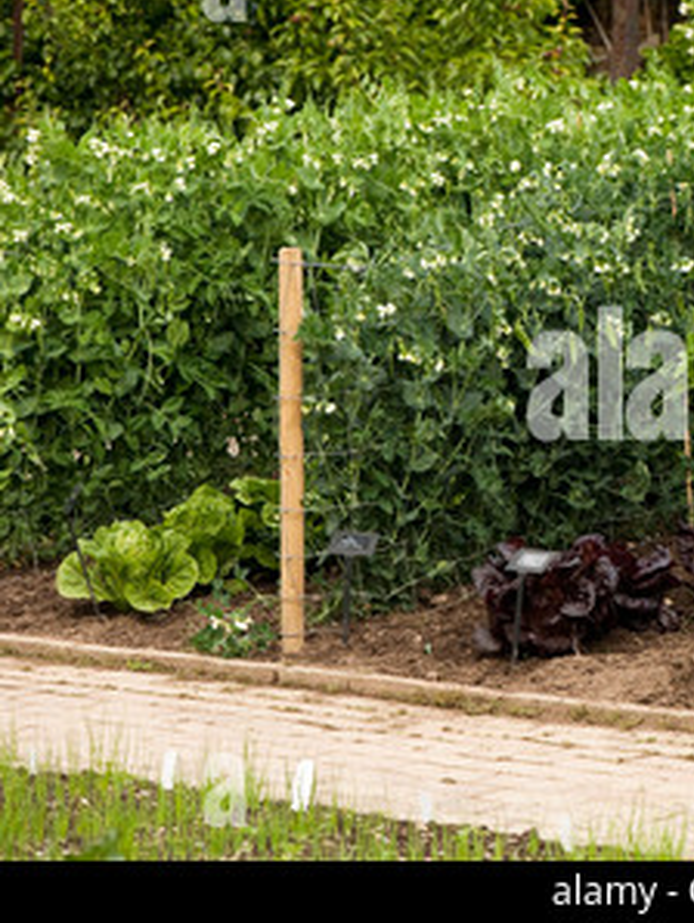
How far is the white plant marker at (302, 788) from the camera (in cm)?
1190.2
